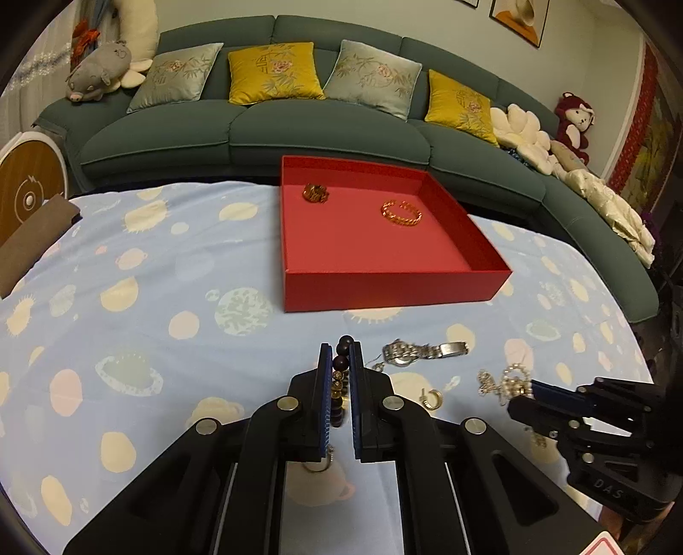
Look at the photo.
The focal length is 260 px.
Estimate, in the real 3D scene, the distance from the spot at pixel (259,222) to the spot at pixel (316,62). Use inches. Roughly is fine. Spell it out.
forty-eight inches
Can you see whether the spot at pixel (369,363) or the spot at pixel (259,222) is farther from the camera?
the spot at pixel (259,222)
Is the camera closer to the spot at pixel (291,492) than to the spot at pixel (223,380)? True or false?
true
